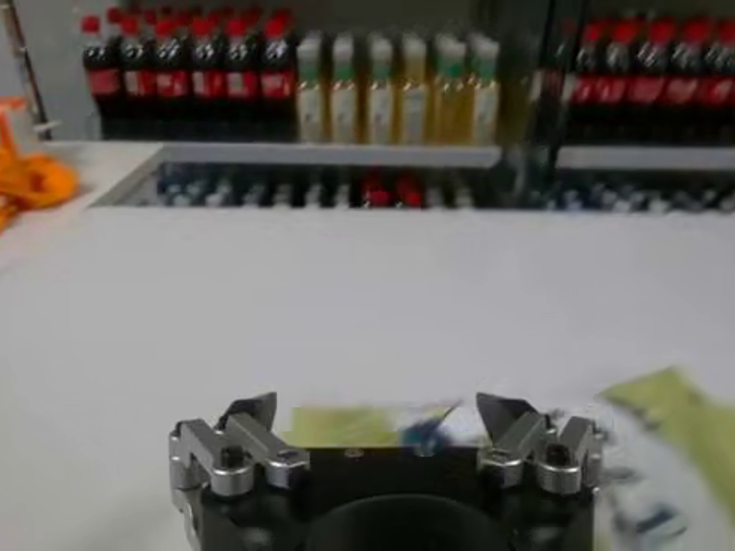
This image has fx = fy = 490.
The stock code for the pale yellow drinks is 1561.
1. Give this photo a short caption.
A robot gripper faces a white surface with rows of bottled drinks behind it.
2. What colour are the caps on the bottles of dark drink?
Red
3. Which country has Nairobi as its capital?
Kenya
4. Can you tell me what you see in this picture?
Your gripper is over a white surface with blurry green and white items near it, an orange object at the left, and rows of dark and pale yellow drinks in bottles at the back.
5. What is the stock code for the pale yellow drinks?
1561
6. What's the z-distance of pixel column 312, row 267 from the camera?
464 mm from the camera.
